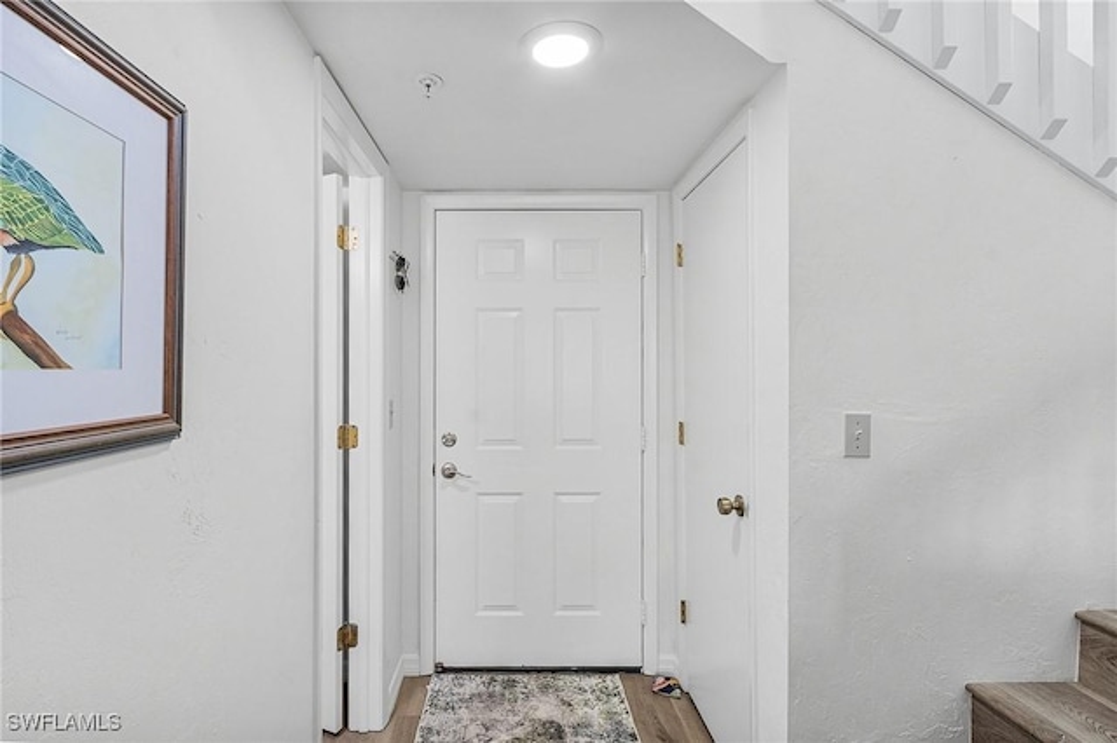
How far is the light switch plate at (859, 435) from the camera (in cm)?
149.4
